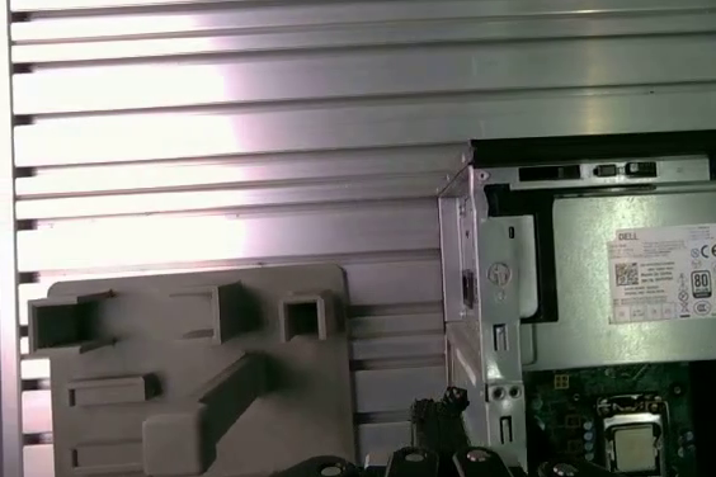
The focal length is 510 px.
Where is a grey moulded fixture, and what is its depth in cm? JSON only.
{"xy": [166, 423], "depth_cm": 22.9}
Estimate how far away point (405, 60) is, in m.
0.38
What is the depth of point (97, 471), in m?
0.35
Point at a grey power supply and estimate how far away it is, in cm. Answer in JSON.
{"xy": [578, 320], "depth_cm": 22.3}
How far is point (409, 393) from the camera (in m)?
0.38
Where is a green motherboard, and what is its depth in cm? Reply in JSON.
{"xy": [559, 423], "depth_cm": 36.0}
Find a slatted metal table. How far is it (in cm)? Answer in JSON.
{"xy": [230, 66], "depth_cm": 38.1}
